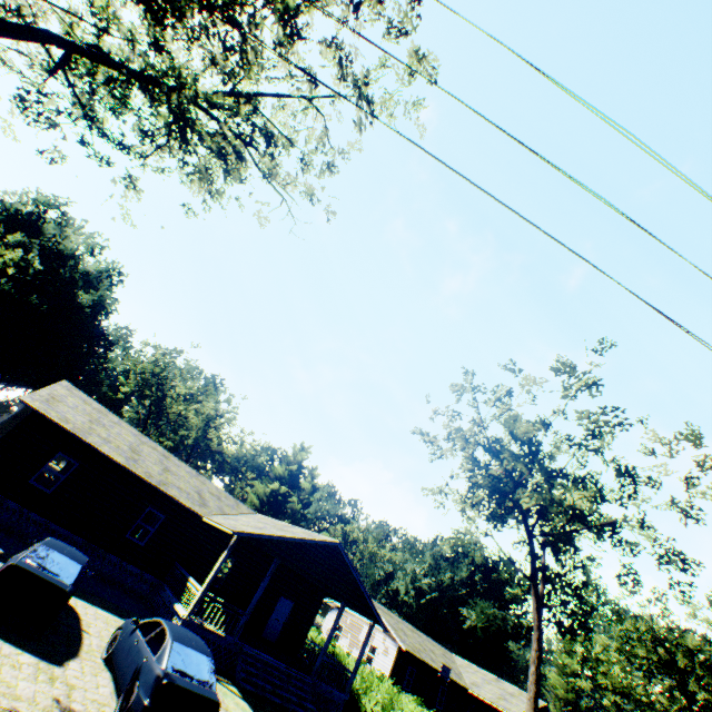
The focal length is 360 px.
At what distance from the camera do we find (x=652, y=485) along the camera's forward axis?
18.8 meters

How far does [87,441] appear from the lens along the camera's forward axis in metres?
16.6

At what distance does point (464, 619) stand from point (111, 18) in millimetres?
68429

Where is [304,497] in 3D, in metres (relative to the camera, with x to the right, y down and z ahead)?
(-10.07, 27.62, 69.31)

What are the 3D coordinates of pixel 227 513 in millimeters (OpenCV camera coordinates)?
(-8025, 9832, 22234)

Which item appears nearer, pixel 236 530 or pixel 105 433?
pixel 236 530

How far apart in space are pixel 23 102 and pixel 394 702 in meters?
34.2

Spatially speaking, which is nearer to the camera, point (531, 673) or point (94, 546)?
point (94, 546)

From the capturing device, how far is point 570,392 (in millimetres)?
20062

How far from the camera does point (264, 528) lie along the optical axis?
18375 millimetres

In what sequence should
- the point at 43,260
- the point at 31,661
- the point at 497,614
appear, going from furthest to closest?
1. the point at 43,260
2. the point at 497,614
3. the point at 31,661

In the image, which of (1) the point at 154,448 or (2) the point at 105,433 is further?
(1) the point at 154,448

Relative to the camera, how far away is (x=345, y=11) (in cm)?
1196

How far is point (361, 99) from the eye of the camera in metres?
13.0

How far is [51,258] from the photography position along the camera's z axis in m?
64.5

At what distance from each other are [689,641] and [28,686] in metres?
49.8

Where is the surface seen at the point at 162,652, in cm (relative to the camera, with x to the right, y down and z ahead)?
(-464, 712, 855)

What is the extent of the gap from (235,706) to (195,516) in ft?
31.7

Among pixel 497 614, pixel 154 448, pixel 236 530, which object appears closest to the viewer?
pixel 236 530

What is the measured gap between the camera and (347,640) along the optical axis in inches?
1359

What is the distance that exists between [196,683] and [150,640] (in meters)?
1.85

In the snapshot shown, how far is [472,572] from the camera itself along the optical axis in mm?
57312

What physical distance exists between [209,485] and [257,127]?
21646 millimetres
